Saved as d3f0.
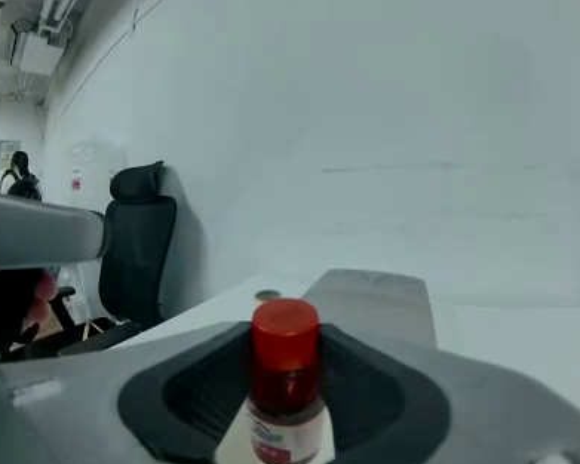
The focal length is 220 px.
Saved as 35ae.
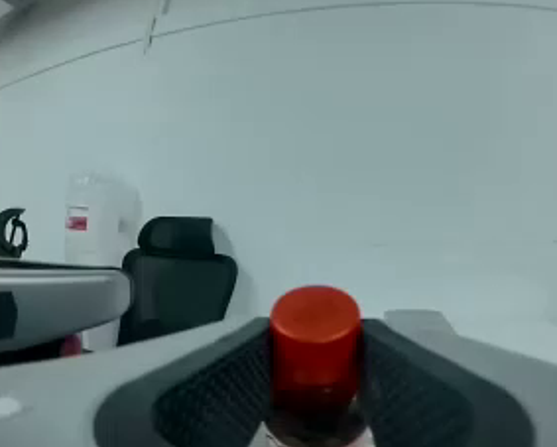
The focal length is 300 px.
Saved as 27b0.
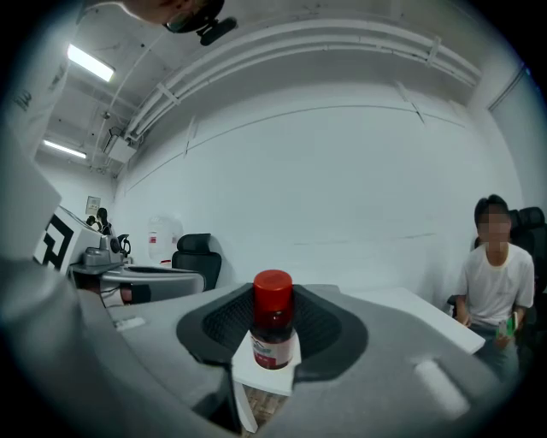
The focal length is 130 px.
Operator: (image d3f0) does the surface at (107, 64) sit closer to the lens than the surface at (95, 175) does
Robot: no
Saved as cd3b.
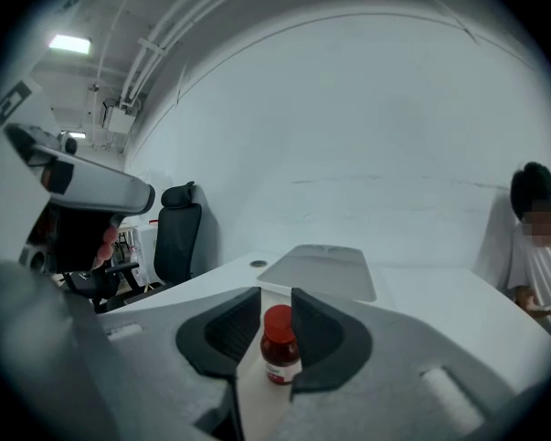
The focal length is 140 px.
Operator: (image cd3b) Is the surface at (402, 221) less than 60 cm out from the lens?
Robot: yes
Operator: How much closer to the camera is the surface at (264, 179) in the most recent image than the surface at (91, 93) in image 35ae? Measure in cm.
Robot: 95.8 cm
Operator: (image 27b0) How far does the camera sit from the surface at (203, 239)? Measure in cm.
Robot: 90.1 cm
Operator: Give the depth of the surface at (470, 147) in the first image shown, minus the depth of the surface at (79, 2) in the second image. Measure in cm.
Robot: -130.0 cm
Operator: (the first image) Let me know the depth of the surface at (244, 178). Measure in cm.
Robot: 67.2 cm
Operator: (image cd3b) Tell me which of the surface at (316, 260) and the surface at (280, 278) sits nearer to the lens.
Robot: the surface at (280, 278)
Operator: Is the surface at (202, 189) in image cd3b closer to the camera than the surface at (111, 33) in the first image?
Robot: yes
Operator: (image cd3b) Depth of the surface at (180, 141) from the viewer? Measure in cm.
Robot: 92.5 cm
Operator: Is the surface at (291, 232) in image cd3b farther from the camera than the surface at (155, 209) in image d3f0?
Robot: no
